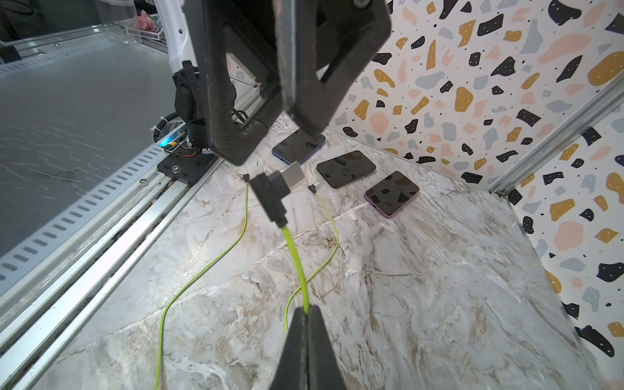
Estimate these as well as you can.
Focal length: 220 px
> What is the distance between the camera and the black phone at (x=352, y=165) (millimeters)?
520 millimeters.
> How much is the width of the black phone at (x=352, y=165) (millimeters)?
The black phone at (x=352, y=165): about 71 millimeters.
